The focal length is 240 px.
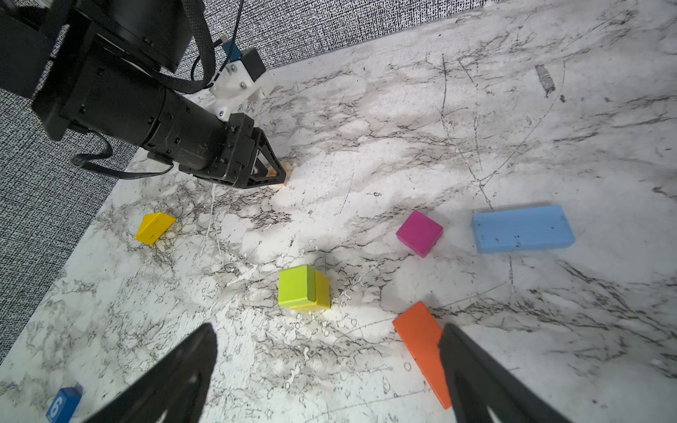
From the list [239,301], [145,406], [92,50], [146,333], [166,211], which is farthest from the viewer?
[166,211]

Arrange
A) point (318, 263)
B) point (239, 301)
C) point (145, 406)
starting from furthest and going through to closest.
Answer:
point (239, 301), point (318, 263), point (145, 406)

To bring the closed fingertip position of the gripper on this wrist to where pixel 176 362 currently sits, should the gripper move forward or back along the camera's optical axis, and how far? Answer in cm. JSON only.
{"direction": "back", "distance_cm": 2.2}

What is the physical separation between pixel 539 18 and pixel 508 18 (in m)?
0.032

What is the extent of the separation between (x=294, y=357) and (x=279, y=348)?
0.75 inches

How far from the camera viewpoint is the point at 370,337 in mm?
209

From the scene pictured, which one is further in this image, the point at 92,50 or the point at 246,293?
the point at 246,293

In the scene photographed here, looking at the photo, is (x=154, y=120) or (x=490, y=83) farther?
(x=490, y=83)

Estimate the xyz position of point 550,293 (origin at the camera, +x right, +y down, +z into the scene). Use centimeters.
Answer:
(16.3, 6.2, 17.3)

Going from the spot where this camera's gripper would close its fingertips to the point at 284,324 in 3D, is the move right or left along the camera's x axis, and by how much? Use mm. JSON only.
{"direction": "left", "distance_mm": 45}

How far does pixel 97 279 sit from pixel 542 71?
720mm

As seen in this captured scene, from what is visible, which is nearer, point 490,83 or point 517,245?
point 517,245

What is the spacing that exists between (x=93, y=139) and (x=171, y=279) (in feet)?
1.663

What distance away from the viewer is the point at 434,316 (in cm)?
19.6

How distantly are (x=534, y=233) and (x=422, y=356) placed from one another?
0.403ft

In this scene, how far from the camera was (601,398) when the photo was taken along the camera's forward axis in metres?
0.144

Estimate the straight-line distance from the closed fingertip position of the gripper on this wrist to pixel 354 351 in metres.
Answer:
0.137

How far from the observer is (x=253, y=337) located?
0.254 metres

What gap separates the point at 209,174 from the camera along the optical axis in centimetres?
23.8

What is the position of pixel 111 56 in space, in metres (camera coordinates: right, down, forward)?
(-0.157, -0.099, 0.170)

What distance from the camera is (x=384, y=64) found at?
14.30 inches

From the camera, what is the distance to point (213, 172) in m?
0.234

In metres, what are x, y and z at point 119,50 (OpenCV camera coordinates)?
(-0.155, -0.106, 0.173)

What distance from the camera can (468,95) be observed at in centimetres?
27.7

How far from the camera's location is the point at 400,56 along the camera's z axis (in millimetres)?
357

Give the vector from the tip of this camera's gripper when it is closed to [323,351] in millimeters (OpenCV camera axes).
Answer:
(-4, 78, 125)

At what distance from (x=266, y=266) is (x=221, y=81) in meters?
0.200
